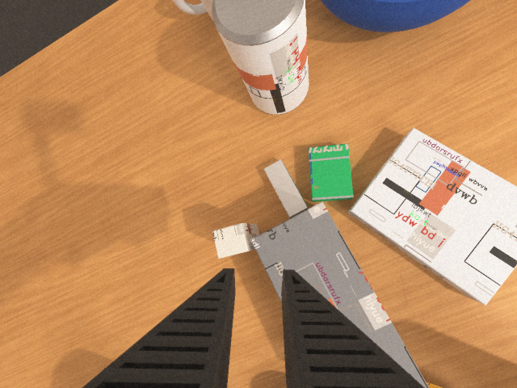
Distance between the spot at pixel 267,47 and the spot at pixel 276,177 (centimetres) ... 12
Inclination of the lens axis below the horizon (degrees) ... 76
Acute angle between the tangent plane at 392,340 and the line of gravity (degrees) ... 90
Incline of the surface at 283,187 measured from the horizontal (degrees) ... 0
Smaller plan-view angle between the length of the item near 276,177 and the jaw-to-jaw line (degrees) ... 62
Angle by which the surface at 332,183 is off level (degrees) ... 0
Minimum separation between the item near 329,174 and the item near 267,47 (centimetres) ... 5
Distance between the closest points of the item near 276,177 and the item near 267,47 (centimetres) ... 5
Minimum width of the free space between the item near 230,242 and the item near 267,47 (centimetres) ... 12
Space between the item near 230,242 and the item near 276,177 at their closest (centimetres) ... 3
